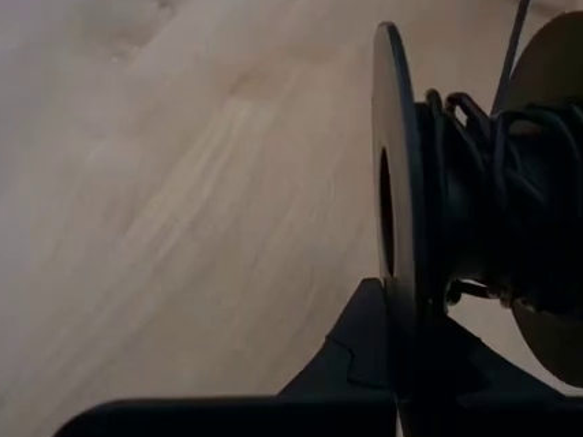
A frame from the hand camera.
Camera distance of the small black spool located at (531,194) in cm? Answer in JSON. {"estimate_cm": 7.0}
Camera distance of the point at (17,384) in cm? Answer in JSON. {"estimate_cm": 12.6}
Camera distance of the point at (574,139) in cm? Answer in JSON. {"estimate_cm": 7.2}
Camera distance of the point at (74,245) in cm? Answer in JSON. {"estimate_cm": 14.7}
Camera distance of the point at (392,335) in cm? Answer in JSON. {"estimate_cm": 8.0}
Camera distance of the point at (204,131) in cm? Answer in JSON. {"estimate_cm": 17.0}
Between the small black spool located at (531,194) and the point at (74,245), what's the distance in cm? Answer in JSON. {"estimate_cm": 13.3}
